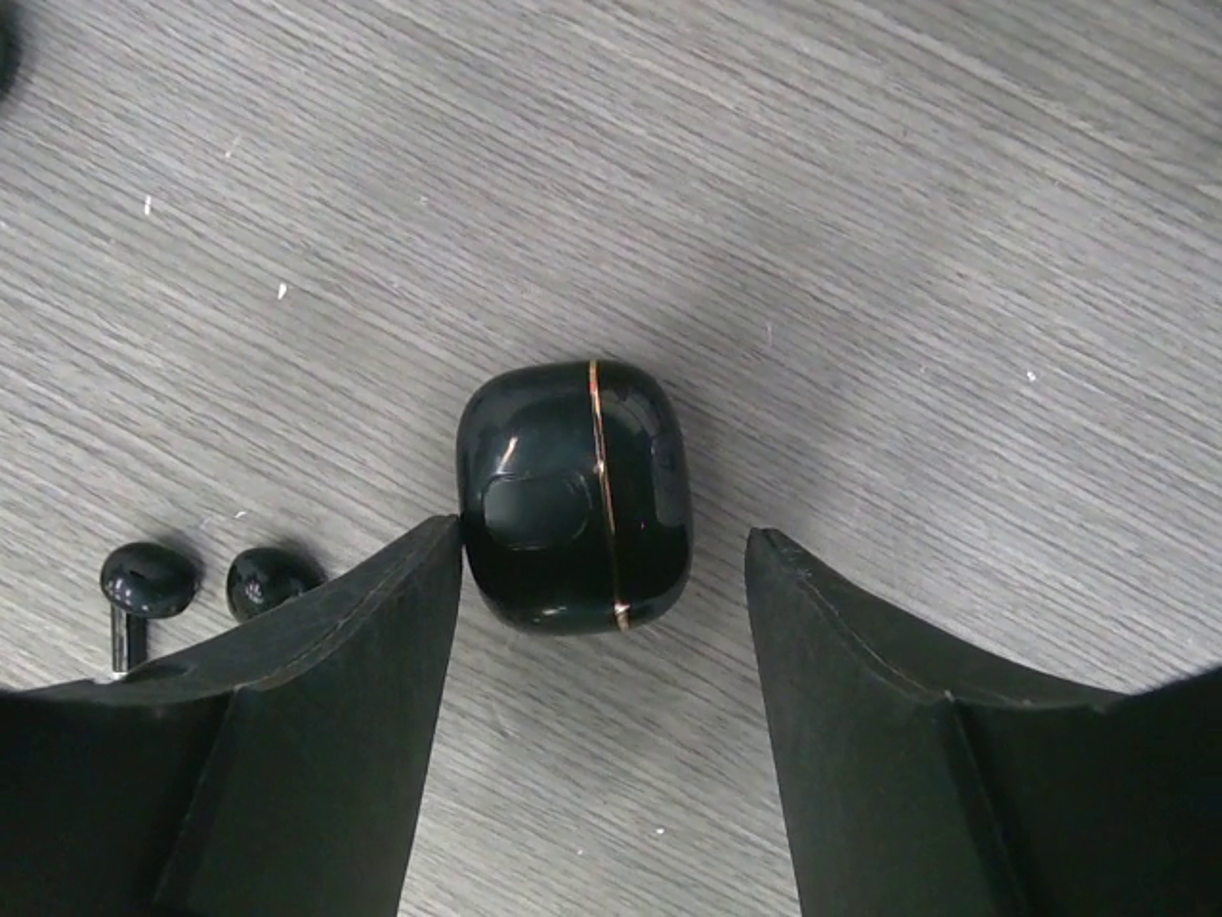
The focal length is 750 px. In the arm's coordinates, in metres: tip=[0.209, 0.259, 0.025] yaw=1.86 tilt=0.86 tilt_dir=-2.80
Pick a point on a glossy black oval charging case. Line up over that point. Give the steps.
Glossy black oval charging case: at (575, 495)
Spot straight below the gripper: (599, 547)
Error right in the picture ≈ -0.003 m
Error up in the picture ≈ 0.011 m
Picture right, in the arm's axes = (cos(yaw), sin(yaw)) = (cos(1.86), sin(1.86)) = (-0.285, 0.958)
Picture up, in the arm's axes = (-sin(yaw), cos(yaw)) = (-0.958, -0.285)
Move = error right × picture right + error up × picture up = -0.003 × (-0.285, 0.958) + 0.011 × (-0.958, -0.285) = (-0.010, -0.006) m
New position = tip + move = (0.209, 0.259) + (-0.010, -0.006) = (0.199, 0.253) m
Length of the move = √((-0.010)² + (-0.006)²) = 0.012 m
Already lined up (within 0.02 m)? 0.012 < 0.02, so yes
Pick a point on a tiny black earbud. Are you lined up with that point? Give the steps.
Tiny black earbud: at (264, 577)
Spot straight below the gripper: (599, 547)
Error right in the picture ≈ -0.069 m
Error up in the picture ≈ -0.008 m
Picture right, in the arm's axes = (cos(yaw), sin(yaw)) = (cos(1.86), sin(1.86)) = (-0.285, 0.958)
Picture up, in the arm's axes = (-sin(yaw), cos(yaw)) = (-0.958, -0.285)
Move = error right × picture right + error up × picture up = -0.069 × (-0.285, 0.958) + (-0.008) × (-0.958, -0.285) = (0.027, -0.064) m
New position = tip + move = (0.209, 0.259) + (0.027, -0.064) = (0.236, 0.195) m
Length of the move = √(0.027² + (-0.064)²) = 0.069 m
Lined up (within 0.02 m)? 0.069 ≥ 0.02, so no
